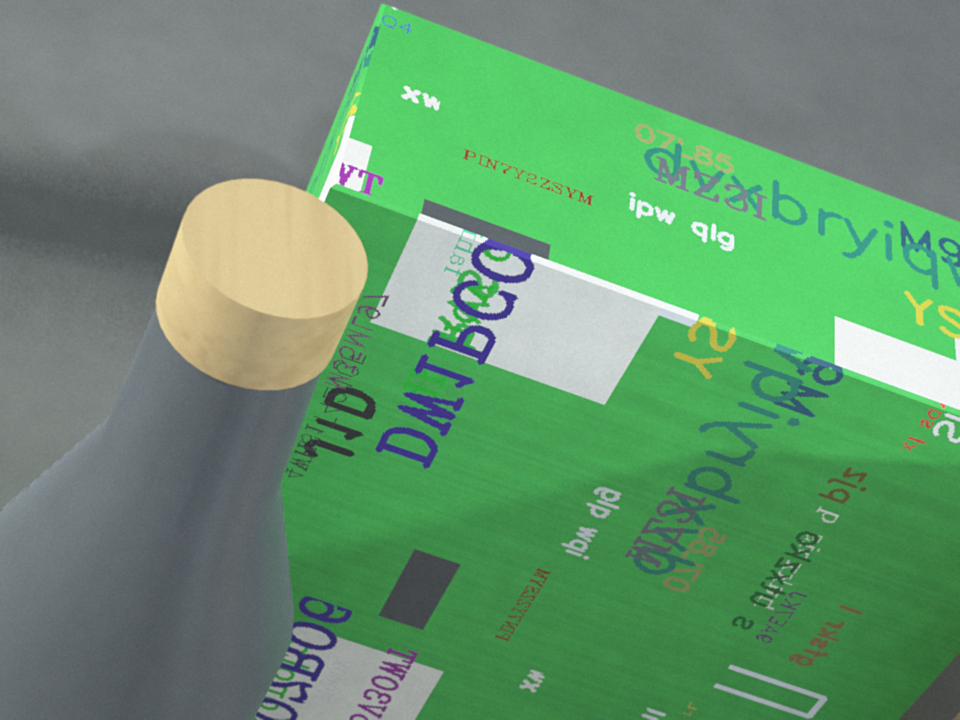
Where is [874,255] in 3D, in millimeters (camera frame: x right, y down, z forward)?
(81, -21, 416)

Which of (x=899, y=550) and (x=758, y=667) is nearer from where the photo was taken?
(x=899, y=550)

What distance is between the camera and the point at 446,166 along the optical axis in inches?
15.25

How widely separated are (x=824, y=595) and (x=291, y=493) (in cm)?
11.5

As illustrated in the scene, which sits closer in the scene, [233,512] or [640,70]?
[233,512]

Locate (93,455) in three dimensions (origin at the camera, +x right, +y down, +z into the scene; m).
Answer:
(-0.066, 0.016, 0.351)

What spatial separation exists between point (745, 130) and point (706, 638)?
0.384 m

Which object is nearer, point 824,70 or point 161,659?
point 161,659

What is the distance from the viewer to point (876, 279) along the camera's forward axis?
1.349ft

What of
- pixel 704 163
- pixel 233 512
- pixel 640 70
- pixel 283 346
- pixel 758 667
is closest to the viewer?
pixel 283 346

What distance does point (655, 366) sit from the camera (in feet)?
1.291

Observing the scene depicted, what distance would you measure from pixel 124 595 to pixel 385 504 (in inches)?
3.60

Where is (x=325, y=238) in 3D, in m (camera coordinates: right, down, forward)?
(-0.025, -0.019, 0.324)

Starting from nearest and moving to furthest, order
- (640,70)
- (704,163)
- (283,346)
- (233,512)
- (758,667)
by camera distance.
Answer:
(283,346)
(233,512)
(704,163)
(758,667)
(640,70)

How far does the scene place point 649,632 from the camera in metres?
0.449

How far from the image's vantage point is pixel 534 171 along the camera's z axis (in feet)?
1.298

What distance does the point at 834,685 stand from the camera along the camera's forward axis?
45.4 cm

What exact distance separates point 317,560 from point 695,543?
83 millimetres

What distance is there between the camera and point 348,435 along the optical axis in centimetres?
41.7

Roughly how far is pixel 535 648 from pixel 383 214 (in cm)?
12.6

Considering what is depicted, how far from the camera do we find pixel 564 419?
0.407 meters

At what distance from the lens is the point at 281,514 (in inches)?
14.31

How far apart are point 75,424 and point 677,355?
0.246m
